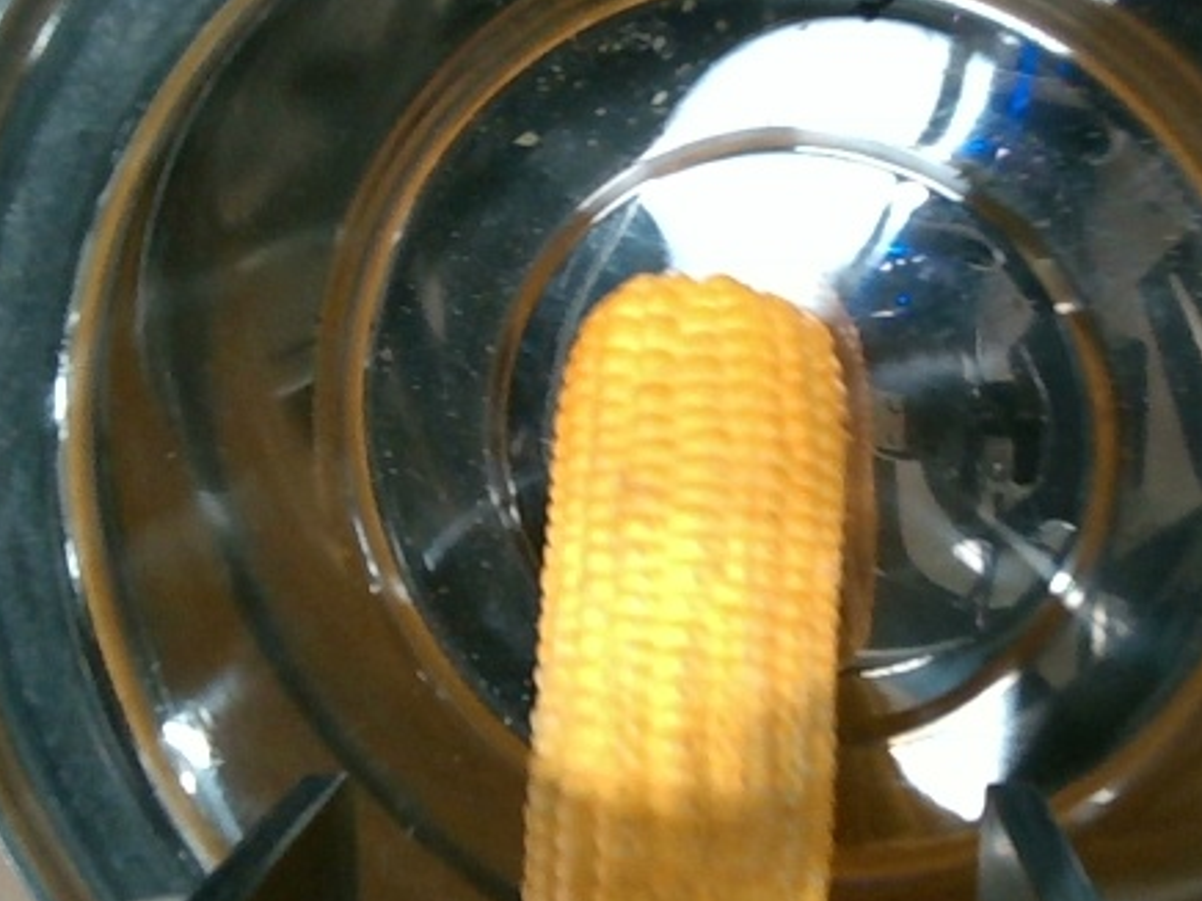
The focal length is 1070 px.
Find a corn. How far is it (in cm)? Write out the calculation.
Position in the image: (696, 538)
Endpoints: (538, 673), (833, 686)
Size in the image = √((833 - 538)² + (686 - 673)²) = 295 px
Actual size ≈ 4.8 cm
Depth = focal length · actual size / size in the image = 1070 · 4.8 / 295 = 17.4 cm
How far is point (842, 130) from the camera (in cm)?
21.7
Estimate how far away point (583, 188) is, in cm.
22.6
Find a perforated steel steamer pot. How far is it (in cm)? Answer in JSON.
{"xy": [1173, 100], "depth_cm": 17.9}
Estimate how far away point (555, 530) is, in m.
0.181
